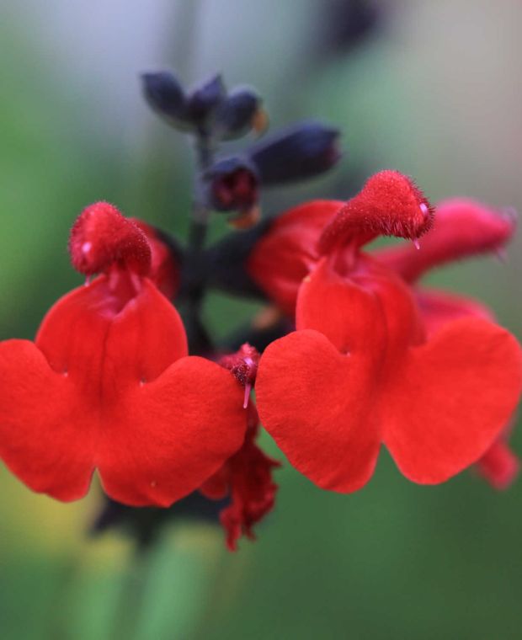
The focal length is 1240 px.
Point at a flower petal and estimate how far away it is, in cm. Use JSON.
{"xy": [320, 409], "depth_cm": 8.1}
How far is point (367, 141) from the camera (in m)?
0.140
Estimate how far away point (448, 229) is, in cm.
10.5
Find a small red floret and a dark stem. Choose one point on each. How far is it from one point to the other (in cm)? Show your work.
Small red floret: at (243, 486), depth ≈ 8.5 cm
Dark stem: at (197, 251), depth ≈ 9.8 cm
Gap in the image plane ≈ 1.7 cm
Depth gap = 9.8 − 8.5 = 1.3 cm
Distance = √(gap in the image plane² + depth gap²) = √(1.7² + 1.3²) = 2.1 cm
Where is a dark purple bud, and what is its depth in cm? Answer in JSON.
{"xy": [296, 153], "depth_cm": 9.7}
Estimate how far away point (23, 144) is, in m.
0.127
